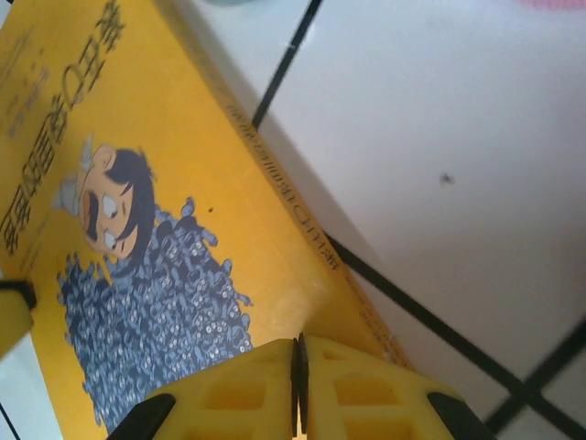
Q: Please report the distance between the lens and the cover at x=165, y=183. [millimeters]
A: approx. 116 millimeters
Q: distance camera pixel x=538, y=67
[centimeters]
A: approx. 7.7 centimeters
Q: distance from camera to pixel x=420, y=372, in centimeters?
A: approx. 9.2 centimeters
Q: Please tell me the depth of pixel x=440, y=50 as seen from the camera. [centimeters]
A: approx. 8.7 centimeters
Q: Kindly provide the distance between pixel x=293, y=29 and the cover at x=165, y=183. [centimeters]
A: approx. 6.1 centimeters
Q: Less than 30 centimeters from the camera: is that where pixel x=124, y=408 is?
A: yes
